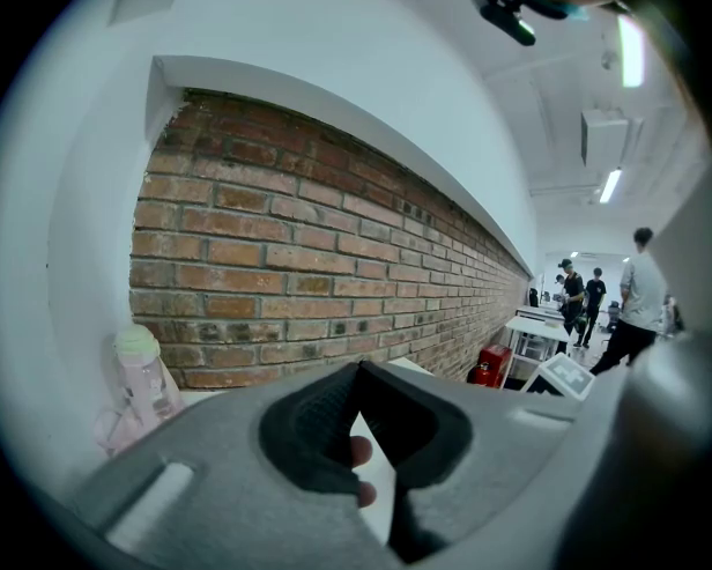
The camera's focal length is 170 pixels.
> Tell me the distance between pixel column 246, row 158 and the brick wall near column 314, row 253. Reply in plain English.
Straight line: 27.6 centimeters.
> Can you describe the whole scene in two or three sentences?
A wide-angle camera looks over a grey gripper with black jaws toward an exposed brick wall framed by white surfaces. On the left is a clear bottle with a pale green lid, and on the right are white tables and a red box. Several people are standing in the brightly lit room farther back.
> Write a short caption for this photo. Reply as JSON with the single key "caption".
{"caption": "A gripper's view of a bright indoor room with exposed brickwork and people in the background"}
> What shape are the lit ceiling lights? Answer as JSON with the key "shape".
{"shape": "long rectangular strips"}
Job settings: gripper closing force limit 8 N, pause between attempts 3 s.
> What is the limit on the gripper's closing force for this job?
The closing force limit is 8 N.
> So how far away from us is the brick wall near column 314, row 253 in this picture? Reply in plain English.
42.3 centimeters, roughly.
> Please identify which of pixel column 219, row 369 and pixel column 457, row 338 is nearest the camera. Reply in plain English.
Pixel column 219, row 369, I think.
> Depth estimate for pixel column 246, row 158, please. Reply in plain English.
Looks like 29.9 centimeters.
